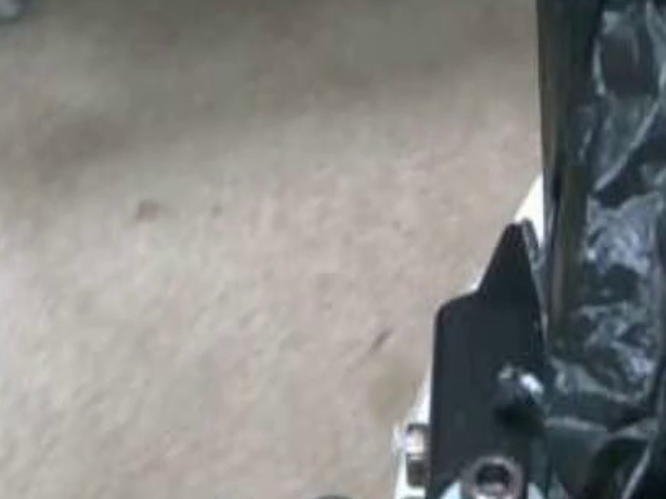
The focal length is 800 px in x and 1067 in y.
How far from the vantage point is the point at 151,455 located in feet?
1.538

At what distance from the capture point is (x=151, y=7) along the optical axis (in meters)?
0.615

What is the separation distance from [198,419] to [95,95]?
0.701 ft

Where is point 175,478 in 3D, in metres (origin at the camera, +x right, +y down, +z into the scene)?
(-0.086, 0.097, 0.459)

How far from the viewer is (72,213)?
21.69 inches

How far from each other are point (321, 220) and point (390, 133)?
0.064 meters

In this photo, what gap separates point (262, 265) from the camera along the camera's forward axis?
0.502 metres

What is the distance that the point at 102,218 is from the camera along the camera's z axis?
544mm

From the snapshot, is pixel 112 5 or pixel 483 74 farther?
pixel 112 5

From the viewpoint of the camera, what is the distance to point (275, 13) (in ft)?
1.928

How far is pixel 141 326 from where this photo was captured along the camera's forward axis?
504mm

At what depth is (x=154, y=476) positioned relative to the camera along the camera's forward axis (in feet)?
1.518

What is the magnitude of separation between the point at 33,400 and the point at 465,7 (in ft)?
1.109

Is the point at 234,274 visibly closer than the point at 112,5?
Yes

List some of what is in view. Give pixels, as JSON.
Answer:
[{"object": "black liner", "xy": [629, 187]}]

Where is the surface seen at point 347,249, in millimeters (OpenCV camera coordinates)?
(11, 0, 493)

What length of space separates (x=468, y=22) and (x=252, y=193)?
0.173 meters

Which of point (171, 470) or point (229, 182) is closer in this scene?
point (171, 470)
